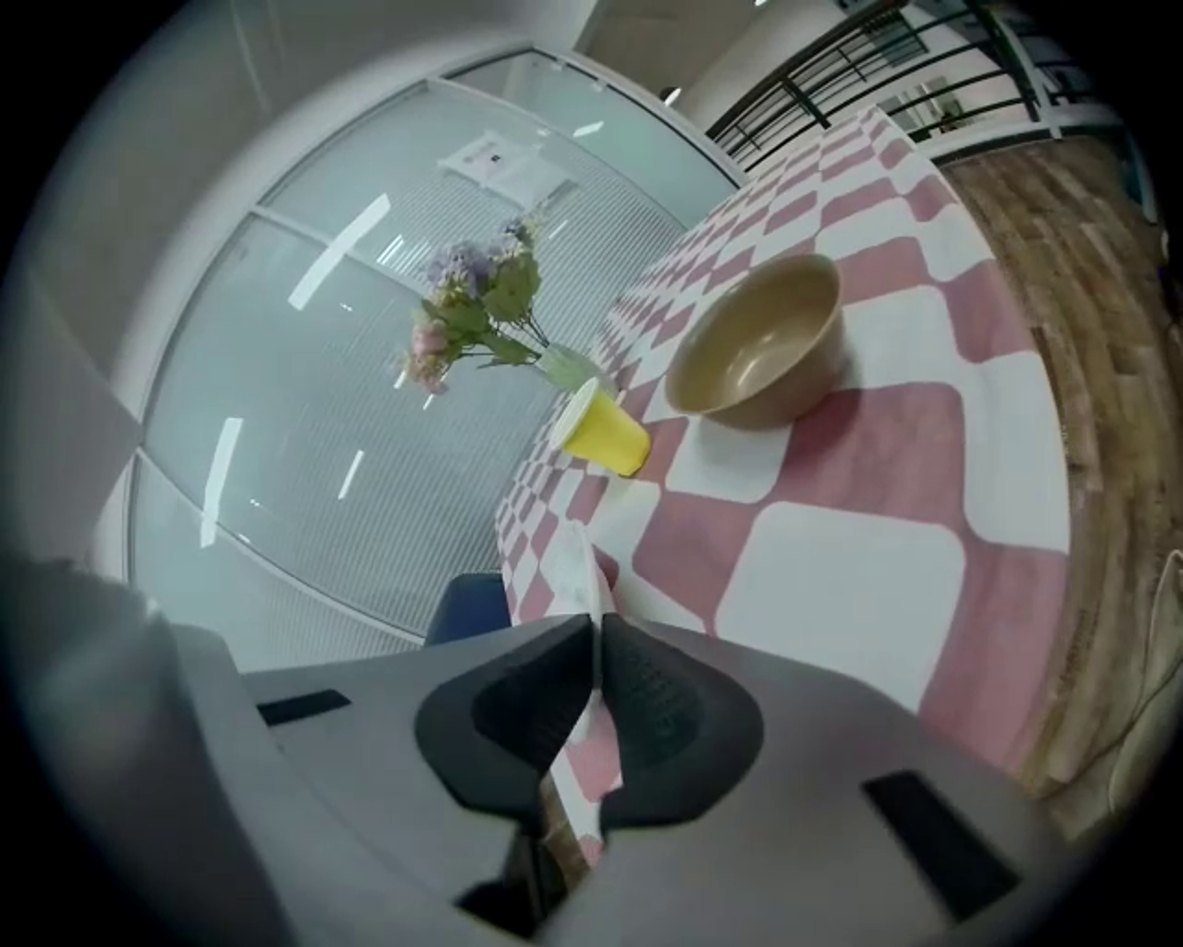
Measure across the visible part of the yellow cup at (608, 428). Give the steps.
Actual size ≈ 5.8 cm
Opposite edges: (580, 457), (626, 411)
Apparent size = √((626 − 580)² + (457 − 411)²) = 65 px
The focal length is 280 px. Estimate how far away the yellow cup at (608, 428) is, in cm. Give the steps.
Distance from the camera = focal length × actual size / apparent size = 280 × 5.8 / 65 = 25.0 cm
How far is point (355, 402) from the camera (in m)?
0.770
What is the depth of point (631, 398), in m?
0.379
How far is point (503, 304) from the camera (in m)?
0.326
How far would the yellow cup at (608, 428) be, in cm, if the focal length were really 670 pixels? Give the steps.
Distance from the camera = focal length × actual size / apparent size = 670 × 5.8 / 65 = 59.8 cm
